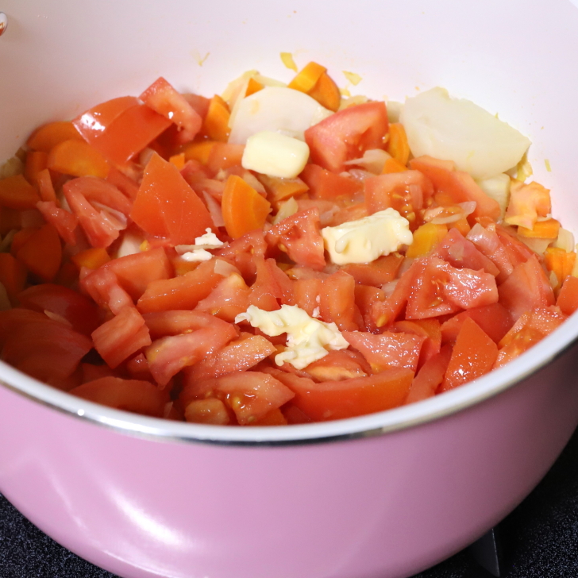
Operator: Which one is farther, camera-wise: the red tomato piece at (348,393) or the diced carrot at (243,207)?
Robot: The diced carrot
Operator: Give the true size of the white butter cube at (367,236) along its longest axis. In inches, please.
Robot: 1 inch
